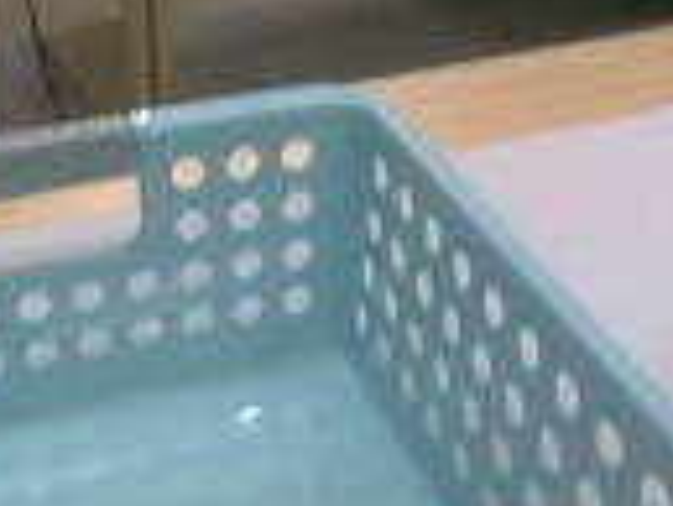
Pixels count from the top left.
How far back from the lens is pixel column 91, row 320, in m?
0.303 m.
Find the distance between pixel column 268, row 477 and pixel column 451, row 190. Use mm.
91 mm.
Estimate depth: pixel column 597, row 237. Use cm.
40.5 cm.
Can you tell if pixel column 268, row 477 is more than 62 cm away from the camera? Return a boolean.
False
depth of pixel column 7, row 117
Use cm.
171.5 cm.
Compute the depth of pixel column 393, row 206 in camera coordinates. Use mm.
294 mm.
